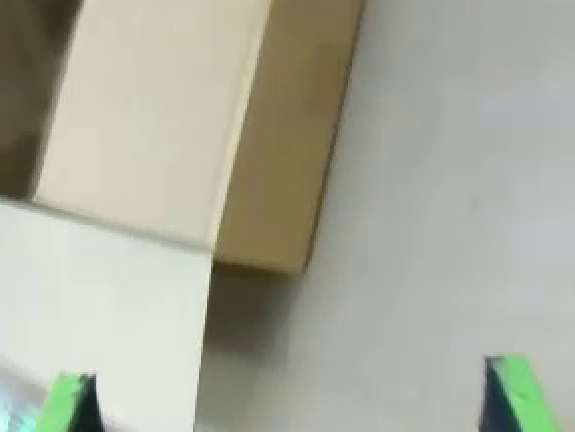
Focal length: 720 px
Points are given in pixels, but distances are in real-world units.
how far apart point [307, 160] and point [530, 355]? 18.8 cm
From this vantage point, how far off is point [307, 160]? 47.1 cm
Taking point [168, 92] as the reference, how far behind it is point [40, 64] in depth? 26.0 cm
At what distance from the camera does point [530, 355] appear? 39.8 cm
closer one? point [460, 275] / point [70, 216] point [460, 275]
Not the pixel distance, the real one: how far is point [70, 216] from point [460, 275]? 27.5 cm
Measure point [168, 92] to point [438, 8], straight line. 19.0 cm
